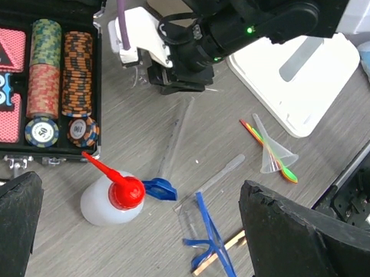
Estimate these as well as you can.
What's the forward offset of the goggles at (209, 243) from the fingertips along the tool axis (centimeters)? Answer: About 10.7 cm along the axis.
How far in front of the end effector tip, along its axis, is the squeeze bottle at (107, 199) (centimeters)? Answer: Around 9.7 cm to go.
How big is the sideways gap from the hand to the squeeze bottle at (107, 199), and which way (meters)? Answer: Roughly 0.038 m to the left.
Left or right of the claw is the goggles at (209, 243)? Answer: Right!
